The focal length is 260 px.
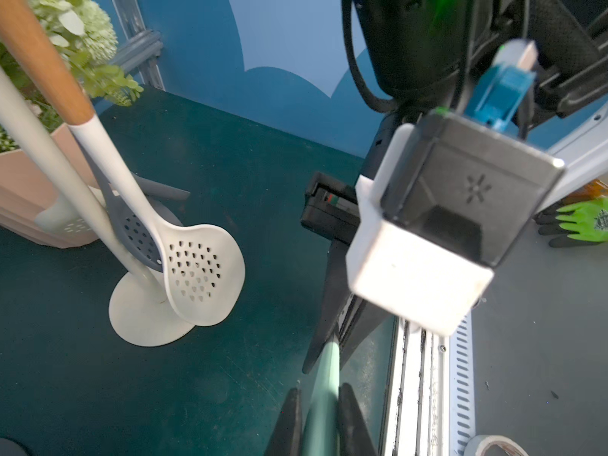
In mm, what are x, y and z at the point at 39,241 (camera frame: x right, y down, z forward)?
(-396, 20, 400)

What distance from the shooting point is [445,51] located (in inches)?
4.74

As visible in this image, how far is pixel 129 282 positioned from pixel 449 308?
0.45 metres

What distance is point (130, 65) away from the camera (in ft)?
1.93

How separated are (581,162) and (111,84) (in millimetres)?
586

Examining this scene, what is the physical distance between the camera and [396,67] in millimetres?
134

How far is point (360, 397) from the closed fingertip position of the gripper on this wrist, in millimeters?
319

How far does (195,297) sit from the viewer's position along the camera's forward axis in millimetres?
278

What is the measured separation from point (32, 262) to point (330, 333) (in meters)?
0.49

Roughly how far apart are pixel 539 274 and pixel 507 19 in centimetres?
59.8

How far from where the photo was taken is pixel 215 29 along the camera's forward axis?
0.59 m

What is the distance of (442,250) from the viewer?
6.1cm

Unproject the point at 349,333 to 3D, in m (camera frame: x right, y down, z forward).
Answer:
(0.027, 0.059, 0.145)

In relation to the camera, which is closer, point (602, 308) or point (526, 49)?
point (526, 49)

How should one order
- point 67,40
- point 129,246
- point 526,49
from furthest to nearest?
1. point 67,40
2. point 129,246
3. point 526,49

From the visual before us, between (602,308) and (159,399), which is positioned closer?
(159,399)

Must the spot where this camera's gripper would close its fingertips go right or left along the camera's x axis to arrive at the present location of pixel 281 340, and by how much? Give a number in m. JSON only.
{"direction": "left", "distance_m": 0.039}

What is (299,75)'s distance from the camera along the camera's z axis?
59.9 cm

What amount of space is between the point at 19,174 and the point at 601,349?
3.011ft

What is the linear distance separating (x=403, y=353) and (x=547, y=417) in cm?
23.9

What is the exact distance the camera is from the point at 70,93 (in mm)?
150

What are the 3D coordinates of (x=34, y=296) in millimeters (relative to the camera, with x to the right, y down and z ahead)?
(-381, 91, 371)

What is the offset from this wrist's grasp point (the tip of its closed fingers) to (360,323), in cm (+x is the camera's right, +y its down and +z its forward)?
(2.8, -0.6, 5.0)

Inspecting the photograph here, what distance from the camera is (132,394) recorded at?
321 mm

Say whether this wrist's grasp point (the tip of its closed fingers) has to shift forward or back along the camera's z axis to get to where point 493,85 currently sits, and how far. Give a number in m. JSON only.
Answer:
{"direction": "back", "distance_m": 0.024}

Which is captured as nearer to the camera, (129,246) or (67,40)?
(129,246)

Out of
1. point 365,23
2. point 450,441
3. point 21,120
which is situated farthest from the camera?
point 450,441
